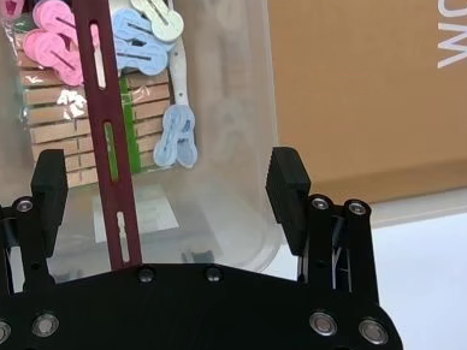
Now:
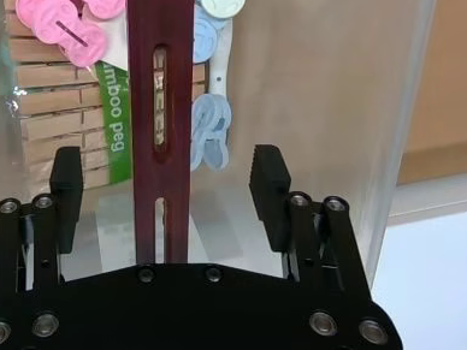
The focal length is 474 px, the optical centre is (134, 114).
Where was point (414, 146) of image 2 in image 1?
[374, 168]
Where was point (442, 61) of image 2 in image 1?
[386, 96]
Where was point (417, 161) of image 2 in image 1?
[378, 182]
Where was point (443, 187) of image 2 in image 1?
[403, 204]
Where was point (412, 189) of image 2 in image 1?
[377, 206]
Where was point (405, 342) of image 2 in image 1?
out of view
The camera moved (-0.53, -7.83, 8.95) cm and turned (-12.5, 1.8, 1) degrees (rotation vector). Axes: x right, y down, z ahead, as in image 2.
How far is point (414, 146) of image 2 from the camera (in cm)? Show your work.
In image 1: (374, 168)
Lens distortion: small
Corrected for the turn = (374, 168) rotated by (12.5, -1.8, -1) degrees = (356, 60)
Parallax in y = 60 - 146 = -86 px
Pixels from centre = 60 - 114 = -54 px
Depth = (focal length * move down - pixels from centre * move ahead) / parallax = (474 * (-7.83) - (-54) * 8.95) / (-86) = (-3711.42 - (-483.3)) / (-86) = -3228.12 / (-86) = 37.5 cm
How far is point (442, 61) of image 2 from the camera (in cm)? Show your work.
In image 1: (386, 96)
Lens distortion: small
Corrected for the turn = (386, 96) rotated by (12.5, -1.8, -1) degrees = (374, -13)
Parallax in y = -13 - 61 = -74 px
Pixels from centre = -13 - 114 = -127 px
Depth = (focal length * move down - pixels from centre * move ahead) / parallax = (474 * (-7.83) - (-127) * 8.95) / (-74) = (-3711.42 - (-1136.65)) / (-74) = -2574.77 / (-74) = 34.8 cm
